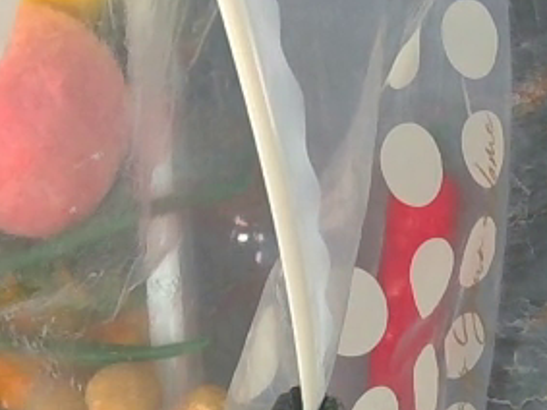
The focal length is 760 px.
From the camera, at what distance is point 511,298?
0.342m

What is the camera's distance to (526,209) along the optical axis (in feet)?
1.118

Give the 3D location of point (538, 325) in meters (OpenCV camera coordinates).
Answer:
(0.122, 0.055, 0.337)

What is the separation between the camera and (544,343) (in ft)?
1.103

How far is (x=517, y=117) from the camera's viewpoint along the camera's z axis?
0.343 m

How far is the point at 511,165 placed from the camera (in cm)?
34.3

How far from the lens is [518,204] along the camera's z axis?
13.46 inches

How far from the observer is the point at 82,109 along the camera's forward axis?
25.4cm

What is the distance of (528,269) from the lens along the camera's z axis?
0.340m
